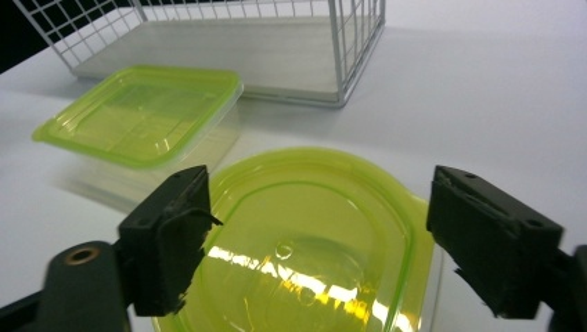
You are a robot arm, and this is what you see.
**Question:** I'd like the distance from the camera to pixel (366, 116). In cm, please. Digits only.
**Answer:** 24.9

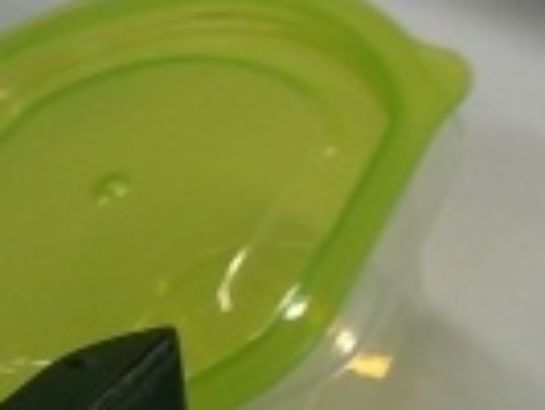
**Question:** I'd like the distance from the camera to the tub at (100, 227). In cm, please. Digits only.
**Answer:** 16.4

